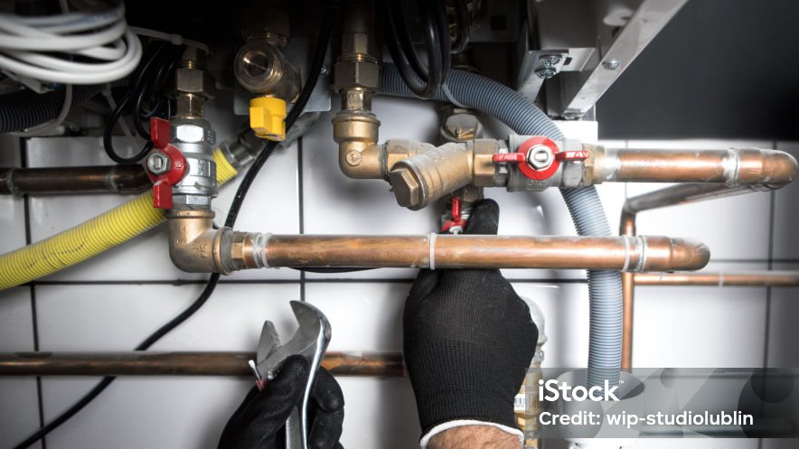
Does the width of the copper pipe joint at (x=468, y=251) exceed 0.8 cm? Yes.
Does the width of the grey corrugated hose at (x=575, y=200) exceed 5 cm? No.
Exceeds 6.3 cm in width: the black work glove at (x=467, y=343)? Yes.
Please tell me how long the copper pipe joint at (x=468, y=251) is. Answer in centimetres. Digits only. 31.8
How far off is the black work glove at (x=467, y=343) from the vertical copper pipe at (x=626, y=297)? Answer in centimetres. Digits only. 16.5
